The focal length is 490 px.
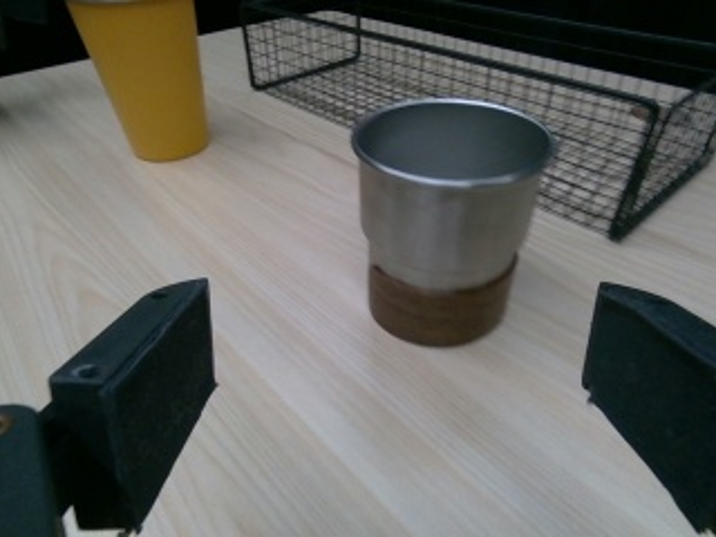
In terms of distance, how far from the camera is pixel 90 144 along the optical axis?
39.3cm

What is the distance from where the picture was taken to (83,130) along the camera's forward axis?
0.415 metres

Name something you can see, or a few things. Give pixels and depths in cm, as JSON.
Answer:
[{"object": "yellow cup", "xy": [146, 72], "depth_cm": 31.7}, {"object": "steel cup", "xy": [450, 211], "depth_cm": 16.9}]

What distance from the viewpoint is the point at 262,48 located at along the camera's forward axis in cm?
59.5

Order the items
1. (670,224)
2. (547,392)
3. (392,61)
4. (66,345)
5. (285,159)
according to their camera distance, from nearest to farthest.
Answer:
(547,392) < (66,345) < (670,224) < (285,159) < (392,61)

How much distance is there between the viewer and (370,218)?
7.60 inches

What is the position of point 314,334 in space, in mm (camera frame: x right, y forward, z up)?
(-20, 225, -30)

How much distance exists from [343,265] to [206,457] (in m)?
0.121

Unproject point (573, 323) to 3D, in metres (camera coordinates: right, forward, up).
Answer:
(0.100, 0.227, -0.025)

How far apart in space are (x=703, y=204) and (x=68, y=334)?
1.210 ft

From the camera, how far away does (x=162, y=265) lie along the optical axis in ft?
0.872

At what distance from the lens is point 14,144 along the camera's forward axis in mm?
396

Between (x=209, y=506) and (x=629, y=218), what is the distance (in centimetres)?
25.1

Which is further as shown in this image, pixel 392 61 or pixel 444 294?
pixel 392 61

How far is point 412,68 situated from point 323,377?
41.9 centimetres

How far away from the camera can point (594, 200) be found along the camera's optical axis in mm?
311

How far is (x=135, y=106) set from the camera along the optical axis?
0.333 m

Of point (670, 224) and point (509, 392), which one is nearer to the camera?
point (509, 392)
